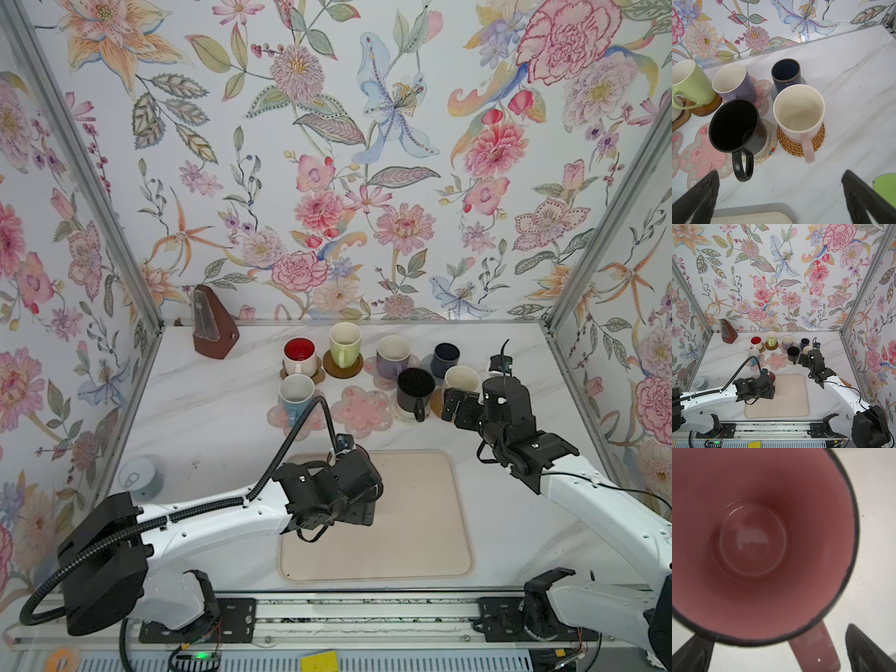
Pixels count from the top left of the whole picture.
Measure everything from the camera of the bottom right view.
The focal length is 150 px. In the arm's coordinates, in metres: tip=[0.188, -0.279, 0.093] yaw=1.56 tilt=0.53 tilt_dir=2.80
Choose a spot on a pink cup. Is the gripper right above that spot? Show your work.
Pink cup: pixel (746, 527)
Going straight down, the gripper lands at: (778, 635)
Gap right in the image ≈ -0.021 m
Gap up in the image ≈ 0.073 m
Image right, in the arm's axes = (cos(yaw), sin(yaw)) = (cos(1.56), sin(1.56)) = (0.011, 1.000)
Image up, in the arm's axes = (-sin(yaw), cos(yaw)) = (-1.000, 0.011)
Move = gap right · image right + gap up · image up = -0.021 · (0.011, 1.000) + 0.073 · (-1.000, 0.011) = (-0.073, -0.020) m
Target = tip + move = (0.188, -0.279) + (-0.073, -0.020) = (0.115, -0.299) m
Length of the move = √((-0.073)² + (-0.020)²) = 0.076 m
Lined up (within 0.02 m)? 0.076 ≥ 0.02, so no
